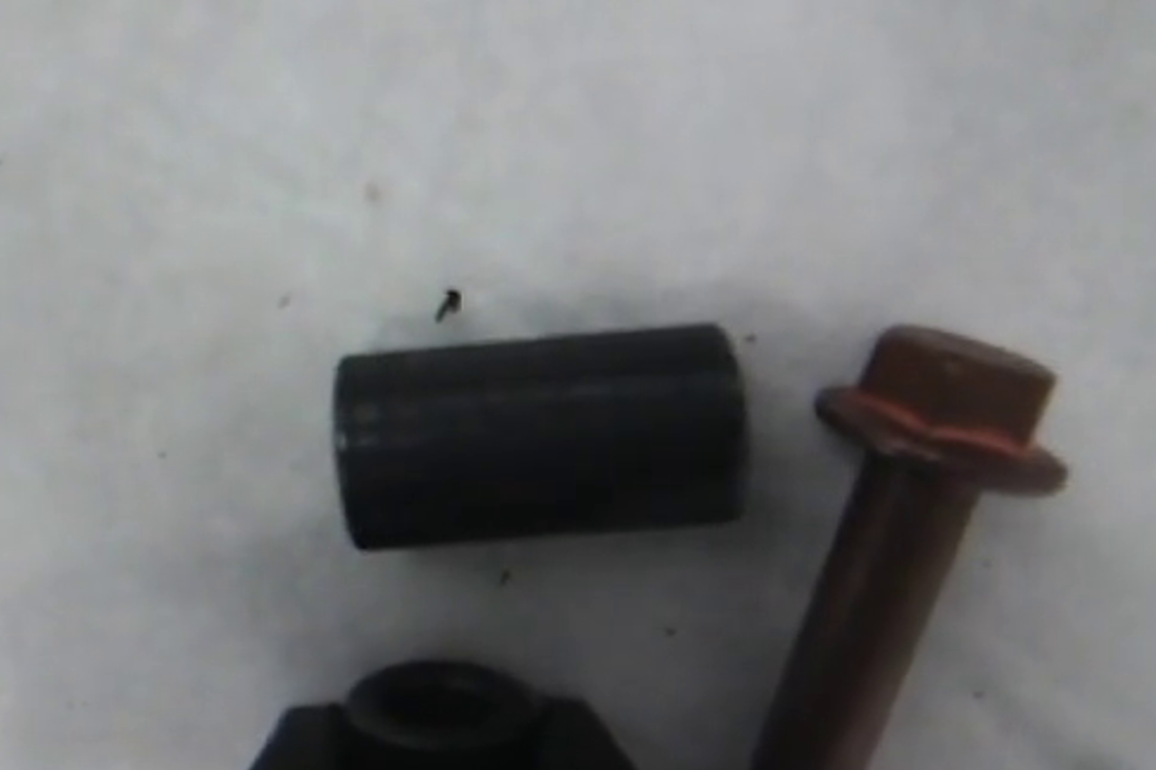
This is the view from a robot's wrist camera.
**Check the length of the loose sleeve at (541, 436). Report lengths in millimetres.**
35 millimetres.

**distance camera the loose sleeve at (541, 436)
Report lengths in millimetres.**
99 millimetres.

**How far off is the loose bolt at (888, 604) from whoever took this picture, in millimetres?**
104 millimetres.

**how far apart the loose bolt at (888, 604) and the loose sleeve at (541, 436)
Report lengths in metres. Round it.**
0.04 metres.

